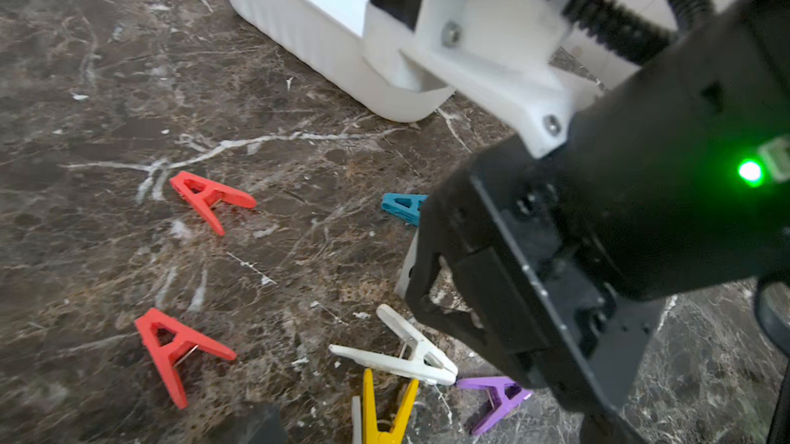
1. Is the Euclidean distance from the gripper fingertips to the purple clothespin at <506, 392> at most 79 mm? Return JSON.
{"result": false}
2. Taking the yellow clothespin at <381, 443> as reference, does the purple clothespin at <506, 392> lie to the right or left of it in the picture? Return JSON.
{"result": "right"}
